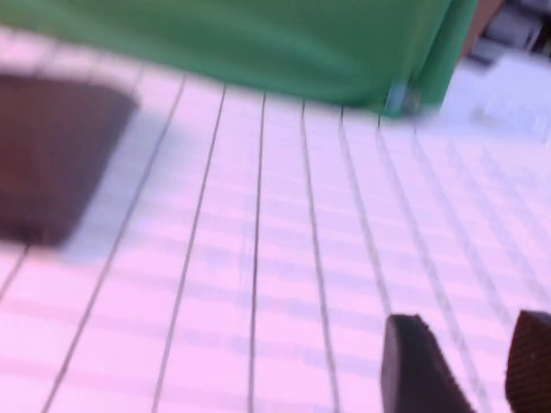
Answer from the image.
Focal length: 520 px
Find the distance between the tablecloth seen at 257,275 and the camera. A rough figure will do. About 347 mm
For my depth test, please say which of the spot at 214,27 and the spot at 472,384 is the farther object. The spot at 214,27
Less than 500 mm between the lens and the spot at 291,292? (yes/no) Yes
how far away is the spot at 271,76 from the camera in this shot
A rough figure will do. About 658 mm
What's the z-distance of the spot at 277,384 from the camera? A rough figure will do. About 274 mm
